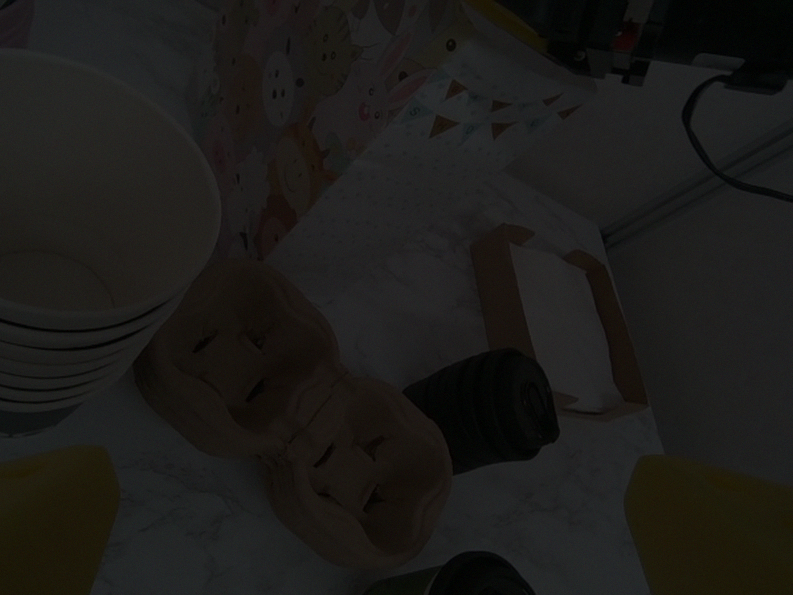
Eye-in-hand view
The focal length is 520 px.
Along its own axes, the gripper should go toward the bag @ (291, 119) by 5.3 cm left and 2.0 cm up.
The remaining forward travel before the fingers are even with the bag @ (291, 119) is 27.4 cm.
